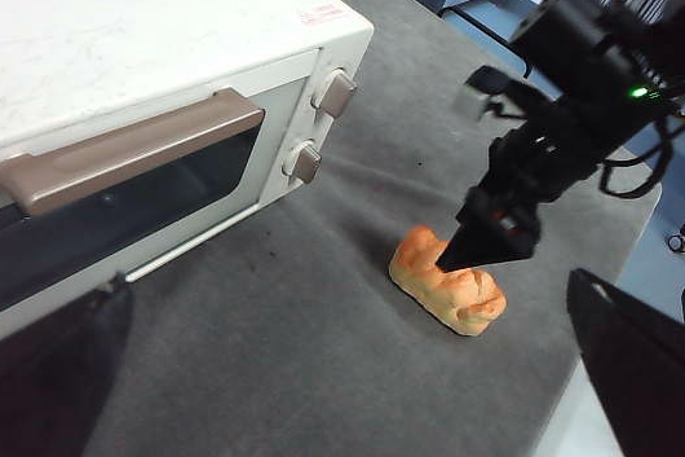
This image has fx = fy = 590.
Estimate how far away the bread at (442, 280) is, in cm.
49.7
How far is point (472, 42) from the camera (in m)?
1.01
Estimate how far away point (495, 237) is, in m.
0.45
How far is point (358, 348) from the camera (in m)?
0.47
